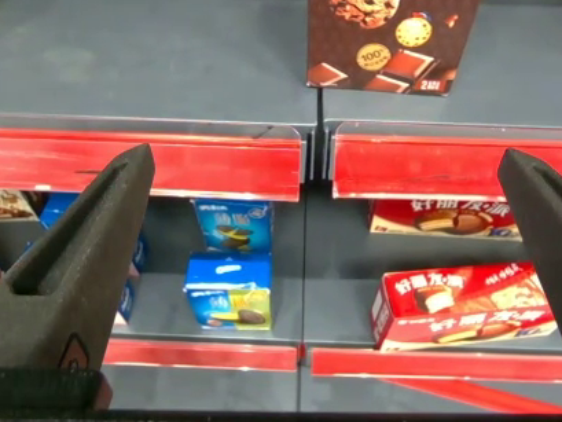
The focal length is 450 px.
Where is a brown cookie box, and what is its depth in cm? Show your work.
Location: (401, 3)
Edge pixels: (308, 11), (476, 11)
Span in pixels = 476 - 308 = 168 px
True span: about 9.2 cm
Distance = focal length * true span / span in pixels = 450 * 9.2 / 168 = 24.6 cm
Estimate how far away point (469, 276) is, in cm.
51.9
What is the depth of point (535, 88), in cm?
29.0
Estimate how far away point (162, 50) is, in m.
0.319
